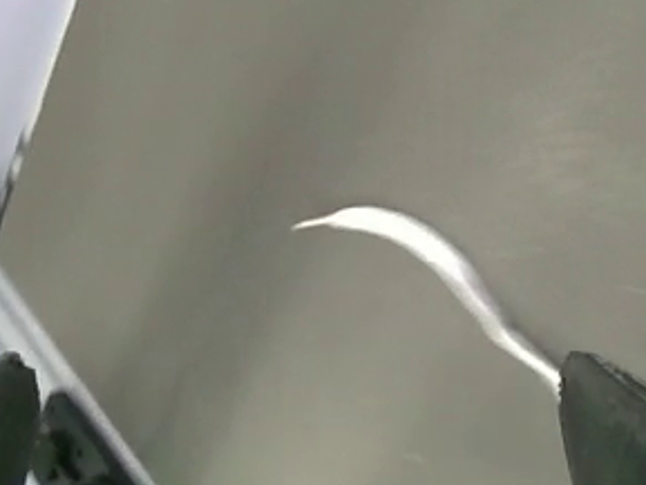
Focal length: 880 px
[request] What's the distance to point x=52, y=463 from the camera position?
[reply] That's 23.2 inches.
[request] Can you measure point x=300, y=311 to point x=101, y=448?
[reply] Roughly 7.6 inches.
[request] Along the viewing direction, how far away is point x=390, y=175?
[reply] 16.2 inches.
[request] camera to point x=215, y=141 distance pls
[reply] Roughly 19.4 inches.
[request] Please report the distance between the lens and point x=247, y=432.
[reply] 18.8 inches or so.
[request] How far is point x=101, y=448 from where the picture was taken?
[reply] It's 21.9 inches away.
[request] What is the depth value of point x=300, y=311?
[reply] About 17.7 inches.
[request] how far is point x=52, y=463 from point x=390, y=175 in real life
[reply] Just about 13.1 inches.
